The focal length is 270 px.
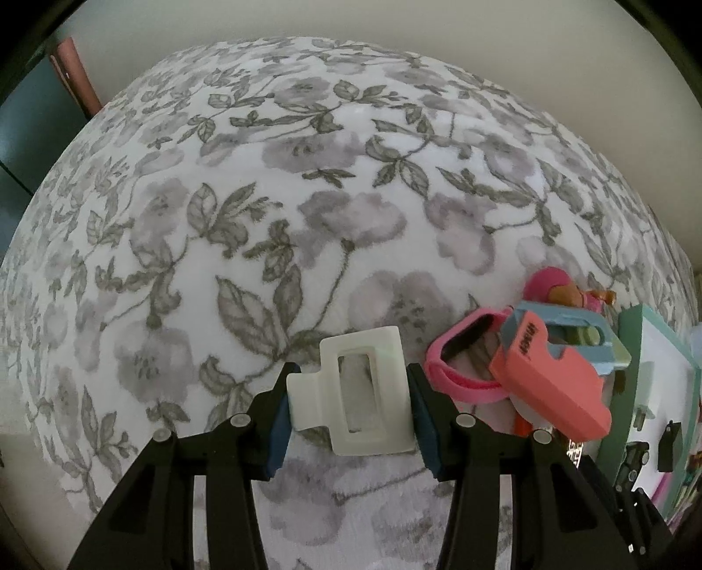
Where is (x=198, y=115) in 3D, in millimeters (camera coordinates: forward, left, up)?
(210, 167, 205)

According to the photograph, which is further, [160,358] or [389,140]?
[389,140]

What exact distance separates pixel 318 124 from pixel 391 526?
0.988 ft

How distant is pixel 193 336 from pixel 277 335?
0.179 feet

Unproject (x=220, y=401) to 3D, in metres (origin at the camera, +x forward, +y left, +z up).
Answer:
(0.134, 0.074, -0.057)

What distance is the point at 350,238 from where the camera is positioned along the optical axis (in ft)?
0.54

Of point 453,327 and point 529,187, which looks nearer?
point 453,327

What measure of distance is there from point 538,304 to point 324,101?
0.823ft

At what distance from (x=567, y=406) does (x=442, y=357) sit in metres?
0.07

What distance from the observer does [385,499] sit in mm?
121

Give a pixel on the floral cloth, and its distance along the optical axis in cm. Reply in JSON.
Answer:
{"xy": [307, 197], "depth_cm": 17.2}

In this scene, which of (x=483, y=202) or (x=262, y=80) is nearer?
(x=483, y=202)

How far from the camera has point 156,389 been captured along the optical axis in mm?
133

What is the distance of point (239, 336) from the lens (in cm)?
14.5

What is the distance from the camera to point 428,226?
0.553 feet

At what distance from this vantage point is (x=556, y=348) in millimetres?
91

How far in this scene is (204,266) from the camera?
157mm

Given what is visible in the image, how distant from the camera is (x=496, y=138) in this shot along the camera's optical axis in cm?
19.8
